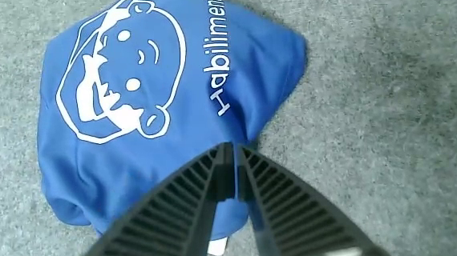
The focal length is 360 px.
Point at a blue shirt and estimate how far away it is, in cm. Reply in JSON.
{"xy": [161, 99], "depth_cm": 28.6}
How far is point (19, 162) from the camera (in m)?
0.386
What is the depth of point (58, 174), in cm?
29.1
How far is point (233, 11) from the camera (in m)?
0.311
